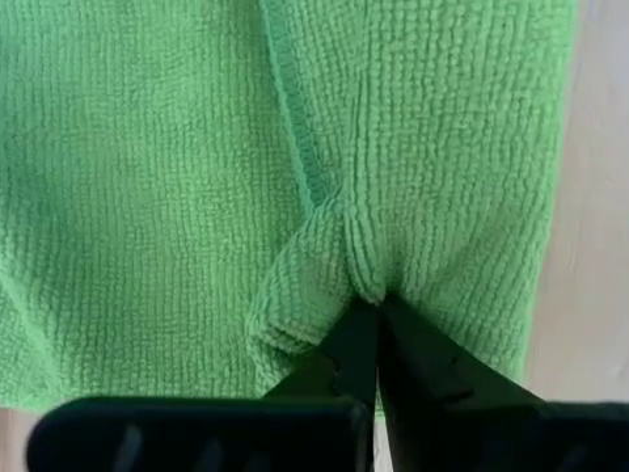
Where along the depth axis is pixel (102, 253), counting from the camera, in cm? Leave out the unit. 11.3
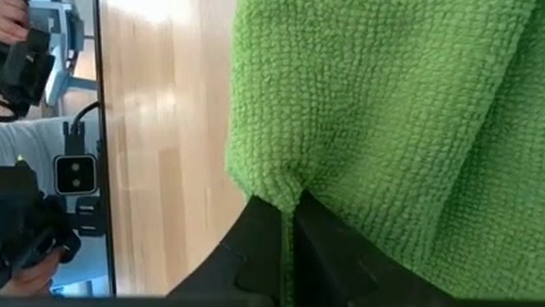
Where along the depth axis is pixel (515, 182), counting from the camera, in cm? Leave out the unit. 10.1
